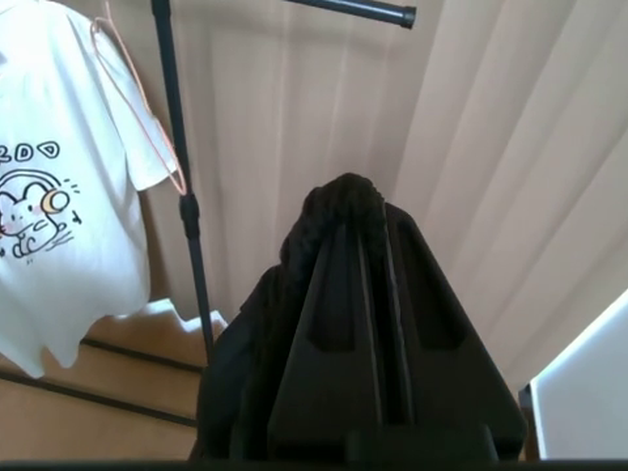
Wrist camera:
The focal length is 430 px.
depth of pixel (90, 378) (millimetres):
1326
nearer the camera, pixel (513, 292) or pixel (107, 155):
pixel (107, 155)
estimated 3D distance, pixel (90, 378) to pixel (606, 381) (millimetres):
1429
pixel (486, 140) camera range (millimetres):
799
